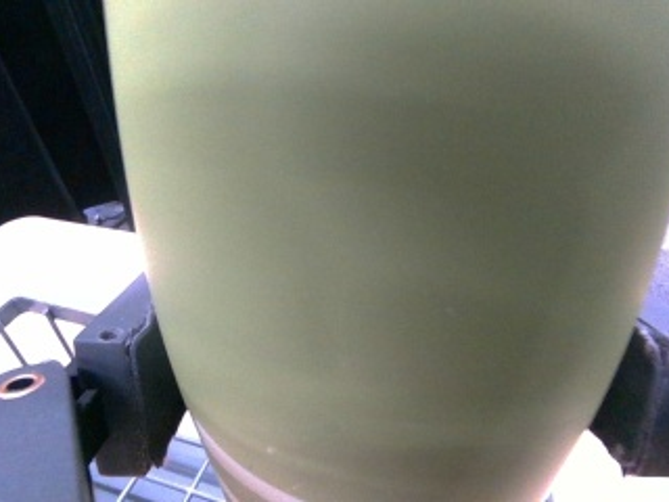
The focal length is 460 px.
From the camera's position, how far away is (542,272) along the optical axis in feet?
0.154

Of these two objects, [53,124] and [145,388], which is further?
[53,124]

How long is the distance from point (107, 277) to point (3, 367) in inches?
4.11

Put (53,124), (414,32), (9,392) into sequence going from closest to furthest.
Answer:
(414,32) → (9,392) → (53,124)

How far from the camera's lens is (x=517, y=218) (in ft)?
0.143

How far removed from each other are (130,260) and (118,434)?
0.374 metres

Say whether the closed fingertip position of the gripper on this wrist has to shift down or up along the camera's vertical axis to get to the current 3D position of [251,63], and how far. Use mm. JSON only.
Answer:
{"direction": "up", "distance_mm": 23}

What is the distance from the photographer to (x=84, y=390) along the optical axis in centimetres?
7.0

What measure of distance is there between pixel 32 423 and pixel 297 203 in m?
0.045

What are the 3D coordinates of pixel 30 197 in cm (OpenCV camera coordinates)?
(-76.9, -13.5, 113.9)

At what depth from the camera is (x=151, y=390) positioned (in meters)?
0.074

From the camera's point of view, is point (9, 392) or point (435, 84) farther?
point (9, 392)

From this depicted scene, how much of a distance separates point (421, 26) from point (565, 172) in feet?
0.062

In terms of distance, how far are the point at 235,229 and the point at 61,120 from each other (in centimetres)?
136.5

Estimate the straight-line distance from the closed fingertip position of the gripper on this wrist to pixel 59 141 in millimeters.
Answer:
1325

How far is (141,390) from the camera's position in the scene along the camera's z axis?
7.1 cm

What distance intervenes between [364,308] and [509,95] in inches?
0.96

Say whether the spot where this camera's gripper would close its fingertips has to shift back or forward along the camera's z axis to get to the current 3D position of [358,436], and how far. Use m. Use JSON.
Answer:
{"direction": "back", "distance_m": 0.055}

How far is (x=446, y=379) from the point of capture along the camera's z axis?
0.053 m

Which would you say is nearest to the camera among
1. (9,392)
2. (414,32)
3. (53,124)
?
(414,32)

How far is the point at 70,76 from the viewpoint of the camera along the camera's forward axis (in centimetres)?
116.4

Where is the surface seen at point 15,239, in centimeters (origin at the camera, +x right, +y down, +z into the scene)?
(-32.2, -1.2, 45.5)

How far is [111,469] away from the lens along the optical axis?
76mm

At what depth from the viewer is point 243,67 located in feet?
0.129

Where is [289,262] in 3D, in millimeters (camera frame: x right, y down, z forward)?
(-5, 1, 47)

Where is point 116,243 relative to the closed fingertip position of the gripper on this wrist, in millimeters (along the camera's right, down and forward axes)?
(-221, -14, 328)

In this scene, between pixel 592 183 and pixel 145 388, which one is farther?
pixel 145 388
